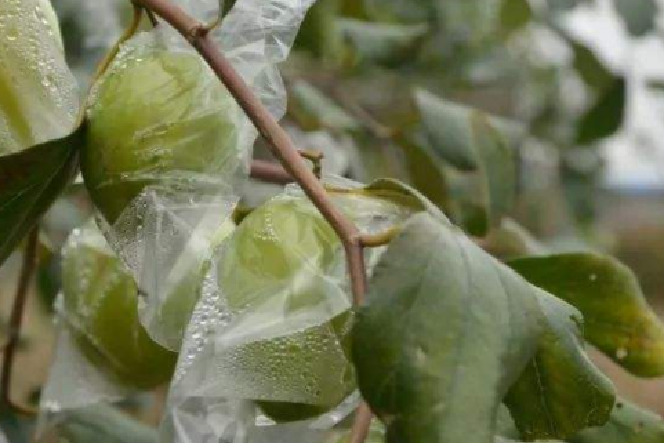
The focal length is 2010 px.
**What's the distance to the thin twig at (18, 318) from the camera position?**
approximately 60.7cm

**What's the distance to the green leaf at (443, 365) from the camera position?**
approximately 42.8cm

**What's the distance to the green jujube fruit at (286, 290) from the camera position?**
approximately 47.9cm

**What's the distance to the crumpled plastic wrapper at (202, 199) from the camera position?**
approximately 50.3cm

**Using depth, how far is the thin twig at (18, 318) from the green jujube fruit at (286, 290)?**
approximately 15.4cm

